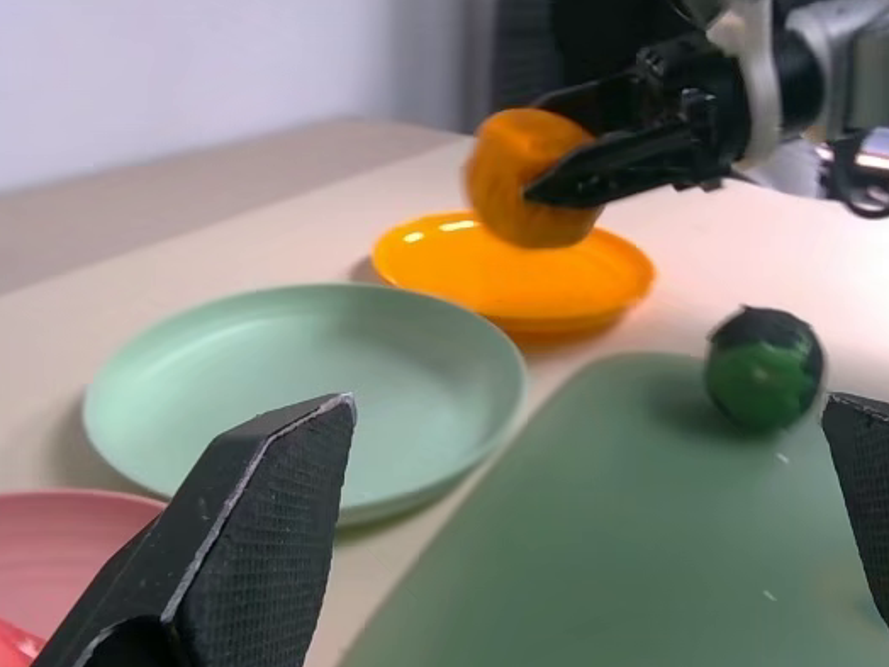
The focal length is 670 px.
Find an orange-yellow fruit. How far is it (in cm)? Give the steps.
Location: (521, 143)
Opposite edges: (533, 109), (533, 246)
Apparent size = 246 - 109 = 137 px
Actual size ≈ 6.6 cm
Distance = focal length × actual size / apparent size = 670 × 6.6 / 137 = 32.3 cm
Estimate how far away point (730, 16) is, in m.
0.287
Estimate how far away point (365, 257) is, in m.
0.501
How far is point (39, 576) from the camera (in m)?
0.218
